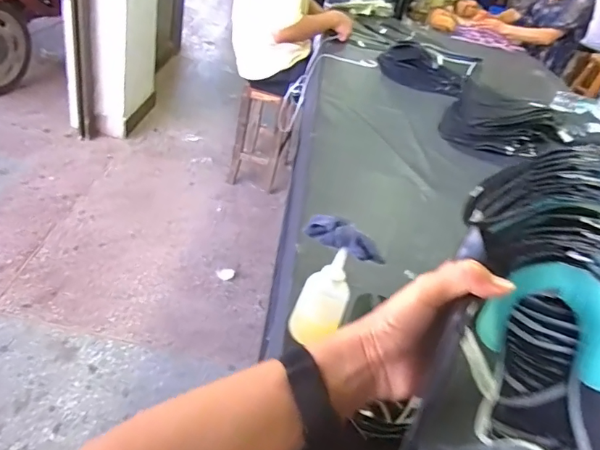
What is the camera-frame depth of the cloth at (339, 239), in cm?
54.7
